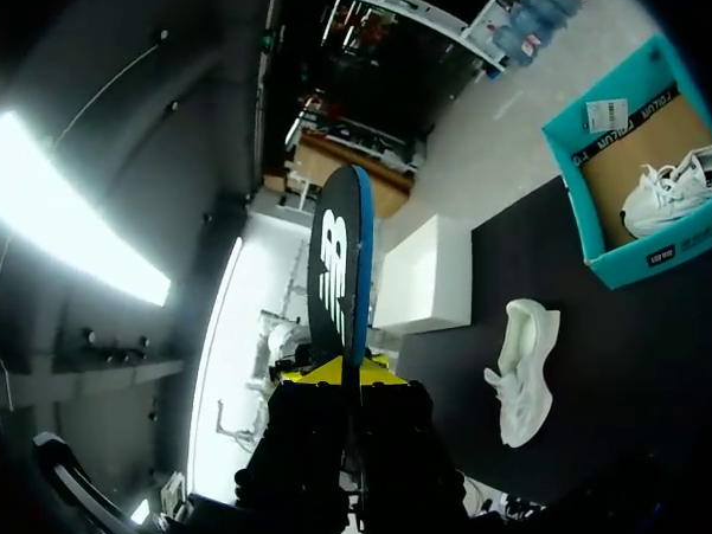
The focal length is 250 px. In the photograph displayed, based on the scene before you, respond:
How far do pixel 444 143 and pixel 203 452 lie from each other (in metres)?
6.805

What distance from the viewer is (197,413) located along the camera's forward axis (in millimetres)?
3539

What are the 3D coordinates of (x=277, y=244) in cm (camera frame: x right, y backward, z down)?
(-161.2, -500.1, -46.8)

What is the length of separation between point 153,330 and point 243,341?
1766mm

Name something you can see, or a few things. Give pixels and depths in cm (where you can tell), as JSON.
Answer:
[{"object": "insole", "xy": [341, 275]}, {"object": "shoe", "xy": [523, 368], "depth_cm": 32.4}]

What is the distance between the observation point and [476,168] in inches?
79.72

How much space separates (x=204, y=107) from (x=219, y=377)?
4.663m

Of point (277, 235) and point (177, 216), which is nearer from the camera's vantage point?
point (177, 216)

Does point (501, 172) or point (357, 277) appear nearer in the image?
point (357, 277)

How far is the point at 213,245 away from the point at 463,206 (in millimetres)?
4629

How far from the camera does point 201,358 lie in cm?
391.1

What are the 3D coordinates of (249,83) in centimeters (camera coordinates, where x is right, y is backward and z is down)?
(-153.6, -267.8, -267.4)

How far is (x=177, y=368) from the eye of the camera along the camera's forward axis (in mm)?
3610

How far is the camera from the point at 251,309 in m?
4.505

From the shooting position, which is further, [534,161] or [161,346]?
[161,346]

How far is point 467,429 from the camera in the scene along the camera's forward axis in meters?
0.484

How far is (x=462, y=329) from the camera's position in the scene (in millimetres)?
654

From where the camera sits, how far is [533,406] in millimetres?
307
